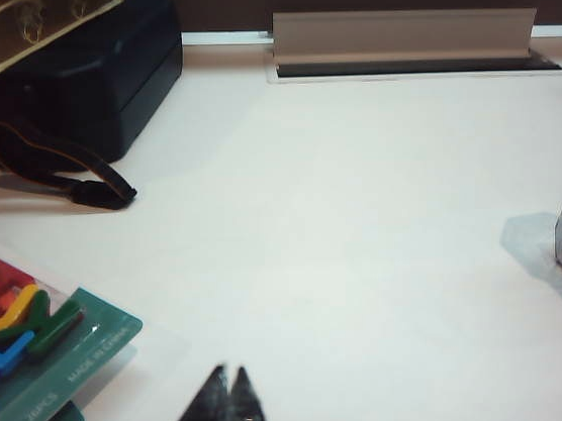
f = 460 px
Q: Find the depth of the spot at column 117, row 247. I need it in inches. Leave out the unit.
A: 12.6
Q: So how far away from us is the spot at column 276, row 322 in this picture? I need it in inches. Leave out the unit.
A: 10.6
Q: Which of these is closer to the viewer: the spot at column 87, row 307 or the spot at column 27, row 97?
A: spot at column 87, row 307
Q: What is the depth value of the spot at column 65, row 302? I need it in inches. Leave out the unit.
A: 9.0
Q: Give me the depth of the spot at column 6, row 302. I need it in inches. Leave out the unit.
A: 9.0
